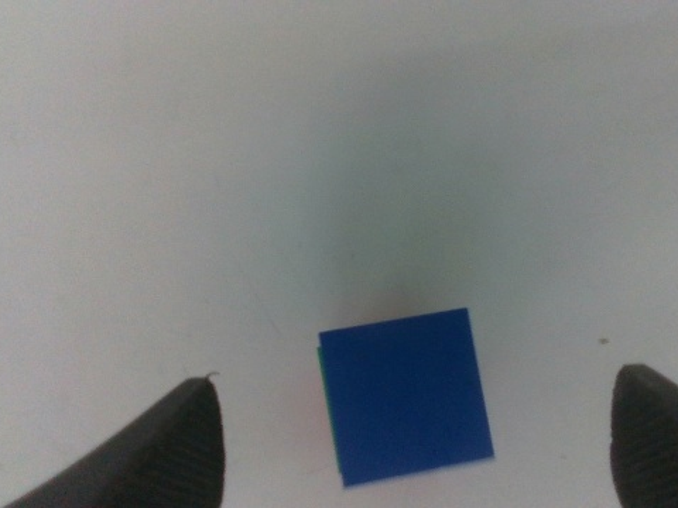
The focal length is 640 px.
the blue cube side-to-side offset relative to the gripper - 0.3 centimeters to the left.
forward TCP travel left to the blue cube - 10.3 centimeters.
